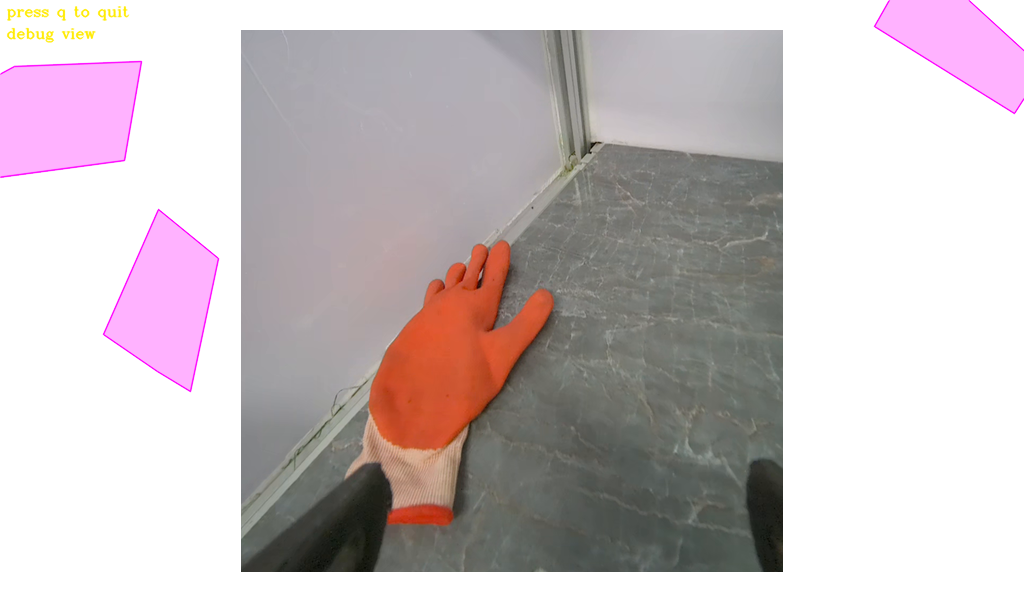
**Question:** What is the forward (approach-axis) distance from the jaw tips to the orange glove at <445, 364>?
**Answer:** 13.8 centimeters

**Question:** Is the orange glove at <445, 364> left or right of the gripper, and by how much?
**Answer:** Left 7.6 centimeters

